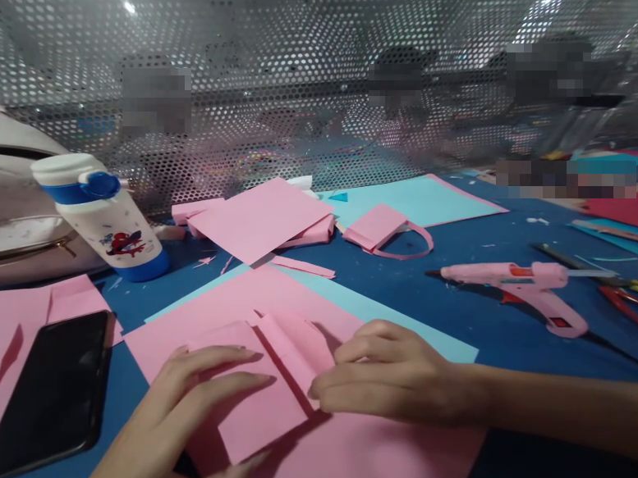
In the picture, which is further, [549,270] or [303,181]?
[303,181]

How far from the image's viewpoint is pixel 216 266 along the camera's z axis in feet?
1.200

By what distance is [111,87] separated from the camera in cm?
69.0

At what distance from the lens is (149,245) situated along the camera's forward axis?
0.306m

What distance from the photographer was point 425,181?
649mm

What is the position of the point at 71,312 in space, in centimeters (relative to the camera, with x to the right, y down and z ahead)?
(-30.8, 12.3, 27.0)

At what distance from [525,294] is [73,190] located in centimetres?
47.9

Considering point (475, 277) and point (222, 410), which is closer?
point (222, 410)

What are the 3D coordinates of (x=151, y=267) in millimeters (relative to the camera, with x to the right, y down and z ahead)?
(-238, 54, 328)

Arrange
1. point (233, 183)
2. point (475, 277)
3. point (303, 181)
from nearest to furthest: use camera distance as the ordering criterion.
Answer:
1. point (475, 277)
2. point (303, 181)
3. point (233, 183)

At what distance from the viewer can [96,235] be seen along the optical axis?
9.92 inches

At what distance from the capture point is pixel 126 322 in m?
0.275

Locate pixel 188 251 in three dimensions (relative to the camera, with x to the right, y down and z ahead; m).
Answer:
(-0.221, 0.028, 0.402)

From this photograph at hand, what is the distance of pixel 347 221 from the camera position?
0.478m

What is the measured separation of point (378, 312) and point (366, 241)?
0.139m

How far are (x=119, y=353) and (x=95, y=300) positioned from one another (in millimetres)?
108

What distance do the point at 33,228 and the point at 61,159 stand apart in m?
0.126

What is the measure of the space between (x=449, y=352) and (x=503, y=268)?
0.420 ft

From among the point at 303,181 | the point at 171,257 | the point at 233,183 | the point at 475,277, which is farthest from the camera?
the point at 233,183

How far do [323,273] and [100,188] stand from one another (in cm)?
30.0

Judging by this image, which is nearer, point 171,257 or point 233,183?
point 171,257

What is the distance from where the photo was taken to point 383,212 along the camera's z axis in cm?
44.8

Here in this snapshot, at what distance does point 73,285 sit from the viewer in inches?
11.32
